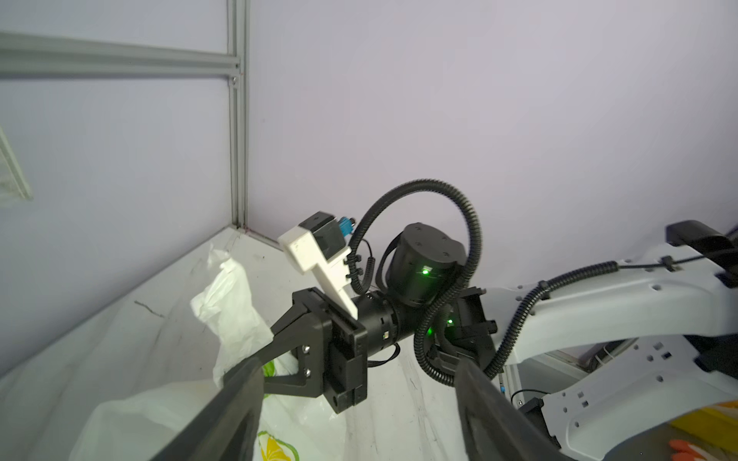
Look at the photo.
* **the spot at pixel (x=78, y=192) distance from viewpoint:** 0.391 m
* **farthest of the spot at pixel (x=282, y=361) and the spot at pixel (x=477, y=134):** The spot at pixel (x=477, y=134)
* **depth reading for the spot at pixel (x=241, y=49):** 0.552 m
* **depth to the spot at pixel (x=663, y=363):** 0.257 m
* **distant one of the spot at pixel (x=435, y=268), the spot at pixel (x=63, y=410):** The spot at pixel (x=63, y=410)
